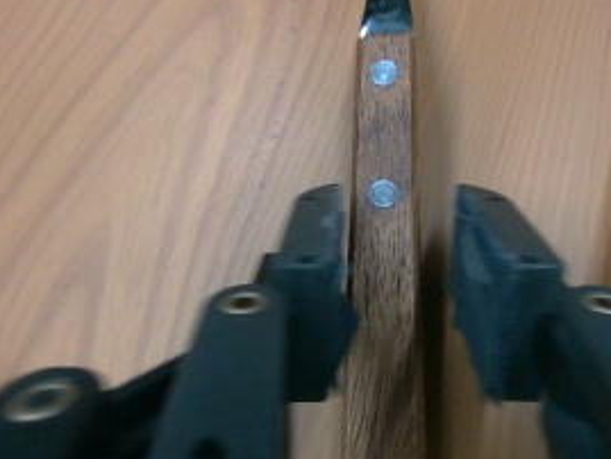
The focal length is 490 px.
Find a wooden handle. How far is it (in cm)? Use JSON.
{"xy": [384, 428], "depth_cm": 8.5}
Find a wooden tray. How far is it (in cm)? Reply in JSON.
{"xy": [119, 110], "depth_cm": 13.8}
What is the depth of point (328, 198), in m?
0.099
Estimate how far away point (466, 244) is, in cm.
8.9
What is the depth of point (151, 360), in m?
0.113
